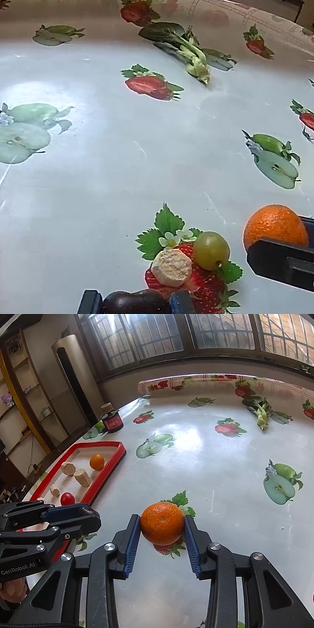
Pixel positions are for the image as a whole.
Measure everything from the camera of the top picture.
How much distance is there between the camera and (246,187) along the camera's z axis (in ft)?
0.98

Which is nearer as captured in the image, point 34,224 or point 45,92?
point 34,224

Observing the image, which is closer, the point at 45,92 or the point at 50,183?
the point at 50,183

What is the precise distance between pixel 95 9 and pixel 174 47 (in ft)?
0.58

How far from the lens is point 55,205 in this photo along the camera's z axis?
226mm

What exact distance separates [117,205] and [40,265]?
7.7 cm

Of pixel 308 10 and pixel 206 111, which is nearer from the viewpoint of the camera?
pixel 206 111

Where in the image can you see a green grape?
[210,248]

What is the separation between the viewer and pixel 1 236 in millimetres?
195

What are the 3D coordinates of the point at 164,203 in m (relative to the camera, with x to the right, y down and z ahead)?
(0.006, 0.037, 0.255)

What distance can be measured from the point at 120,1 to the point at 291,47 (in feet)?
1.32

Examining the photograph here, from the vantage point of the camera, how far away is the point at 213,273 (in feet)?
0.71

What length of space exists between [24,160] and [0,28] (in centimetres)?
34.3

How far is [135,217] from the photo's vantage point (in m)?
0.24

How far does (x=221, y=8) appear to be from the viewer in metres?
0.60

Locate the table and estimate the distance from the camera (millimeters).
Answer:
(99, 167), 268 millimeters

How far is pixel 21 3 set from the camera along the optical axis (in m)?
0.49

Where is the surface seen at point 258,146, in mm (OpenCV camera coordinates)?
(117, -15, 358)

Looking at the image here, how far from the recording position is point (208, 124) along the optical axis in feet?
1.19
